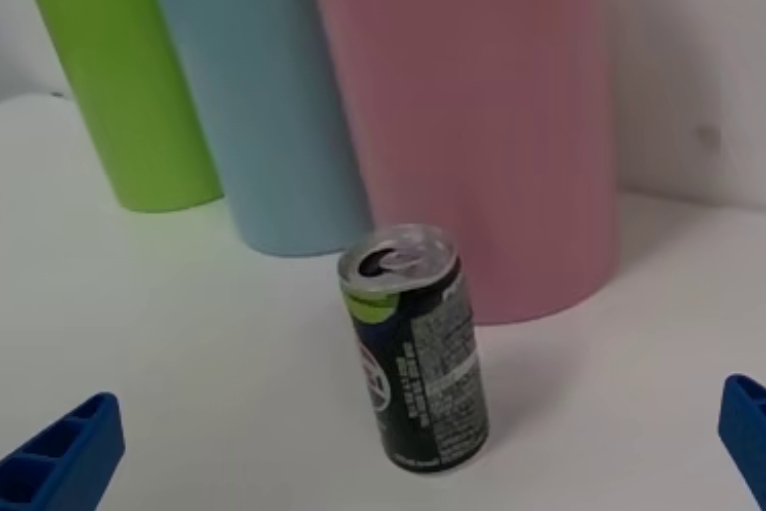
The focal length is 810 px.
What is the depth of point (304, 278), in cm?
54.3
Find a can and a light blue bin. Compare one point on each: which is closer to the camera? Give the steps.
Can: pixel (409, 308), depth ~ 32.8 cm
Light blue bin: pixel (241, 17), depth ~ 48.8 cm
Depths: 32.8 < 48.8
Closer: can
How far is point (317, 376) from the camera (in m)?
0.447
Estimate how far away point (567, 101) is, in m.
0.412
